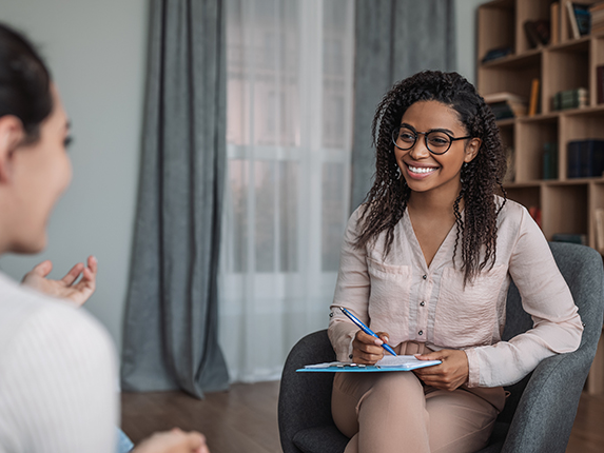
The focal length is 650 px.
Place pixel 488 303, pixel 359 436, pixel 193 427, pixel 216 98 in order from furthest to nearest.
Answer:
pixel 216 98 > pixel 193 427 > pixel 488 303 > pixel 359 436

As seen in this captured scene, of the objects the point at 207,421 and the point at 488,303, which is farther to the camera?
the point at 207,421

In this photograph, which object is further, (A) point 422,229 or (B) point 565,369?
(A) point 422,229

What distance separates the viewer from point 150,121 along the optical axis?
3.30 metres

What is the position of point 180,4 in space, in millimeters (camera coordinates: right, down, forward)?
(-619, -1133, 3317)

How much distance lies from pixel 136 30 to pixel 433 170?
2.35 meters

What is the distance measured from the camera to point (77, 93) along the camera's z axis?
10.7 ft

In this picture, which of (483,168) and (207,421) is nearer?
(483,168)

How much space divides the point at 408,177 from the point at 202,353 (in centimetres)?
218

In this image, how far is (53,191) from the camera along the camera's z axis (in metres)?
0.65

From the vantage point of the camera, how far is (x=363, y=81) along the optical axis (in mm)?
3788

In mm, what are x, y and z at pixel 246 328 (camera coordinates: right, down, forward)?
(-303, 550, 3526)

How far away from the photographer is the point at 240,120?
352 cm

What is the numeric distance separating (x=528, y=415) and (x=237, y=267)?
2.44 m

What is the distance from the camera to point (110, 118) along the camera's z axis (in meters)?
3.32

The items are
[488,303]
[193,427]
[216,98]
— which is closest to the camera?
[488,303]

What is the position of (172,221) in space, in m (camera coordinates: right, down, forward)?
(-0.67, -0.02, 3.34)

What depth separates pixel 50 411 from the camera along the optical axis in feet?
1.66

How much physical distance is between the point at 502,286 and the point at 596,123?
2.52 meters

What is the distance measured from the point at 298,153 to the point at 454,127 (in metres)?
2.16

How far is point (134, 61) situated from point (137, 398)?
67.6 inches

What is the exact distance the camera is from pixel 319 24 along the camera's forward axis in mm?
3710

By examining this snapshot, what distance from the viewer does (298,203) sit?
3668mm
